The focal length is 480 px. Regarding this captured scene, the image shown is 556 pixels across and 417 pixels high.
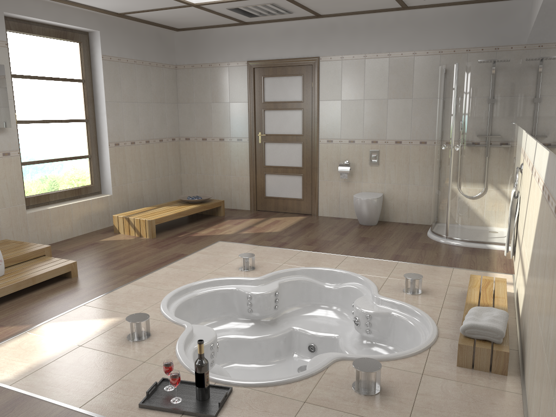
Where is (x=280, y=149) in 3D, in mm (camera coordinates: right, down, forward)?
(42, -841, 6811)

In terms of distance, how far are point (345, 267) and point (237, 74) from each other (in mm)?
3628

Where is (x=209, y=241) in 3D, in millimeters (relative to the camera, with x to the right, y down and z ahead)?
(-773, 376, 5420)

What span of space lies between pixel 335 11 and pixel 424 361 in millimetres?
4384

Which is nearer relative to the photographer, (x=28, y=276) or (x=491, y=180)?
(x=28, y=276)

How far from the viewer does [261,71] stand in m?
6.70

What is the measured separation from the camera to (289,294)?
4.34 meters

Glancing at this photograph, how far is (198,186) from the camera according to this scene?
7.46 metres

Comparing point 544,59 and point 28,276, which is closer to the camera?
point 544,59

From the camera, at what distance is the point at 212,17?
19.9 feet

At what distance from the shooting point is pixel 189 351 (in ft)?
9.95

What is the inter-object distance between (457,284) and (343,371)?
5.82 feet

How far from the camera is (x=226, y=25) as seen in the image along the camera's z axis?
651 centimetres

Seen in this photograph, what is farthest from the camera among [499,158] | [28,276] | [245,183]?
[245,183]

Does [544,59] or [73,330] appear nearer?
[544,59]

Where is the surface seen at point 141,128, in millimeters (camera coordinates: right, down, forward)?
(-1882, -1096, 6636)

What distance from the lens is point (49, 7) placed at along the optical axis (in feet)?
16.9

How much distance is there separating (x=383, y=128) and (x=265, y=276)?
292 centimetres

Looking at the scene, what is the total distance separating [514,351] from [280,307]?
1985mm

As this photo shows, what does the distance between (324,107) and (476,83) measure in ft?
6.87

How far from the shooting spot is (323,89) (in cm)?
637

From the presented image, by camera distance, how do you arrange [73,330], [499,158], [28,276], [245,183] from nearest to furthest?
[73,330], [28,276], [499,158], [245,183]

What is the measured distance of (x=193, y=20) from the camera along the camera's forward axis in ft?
20.4
